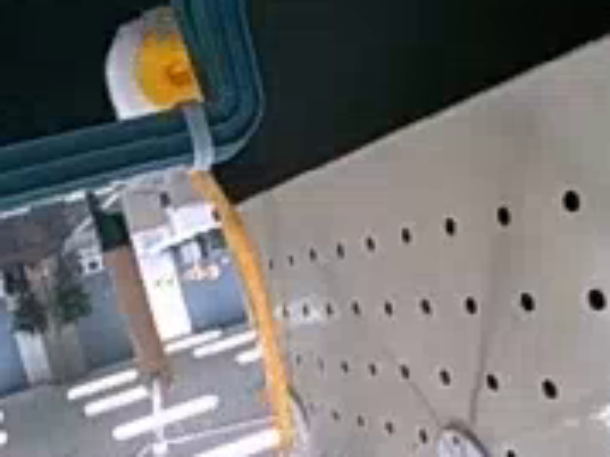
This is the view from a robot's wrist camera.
Query: Where along the depth axis is the surface at (563, 274), counting from the camera in centimeters? Number only.
Result: 22.7
Query: Could you estimate how far the surface at (471, 387) is from the camera in centimeters? Number only.
Result: 28.0
Query: How far is the surface at (335, 189) beyond the surface at (536, 373) as seen from the camera in centimeters? Number only.
Result: 9.1
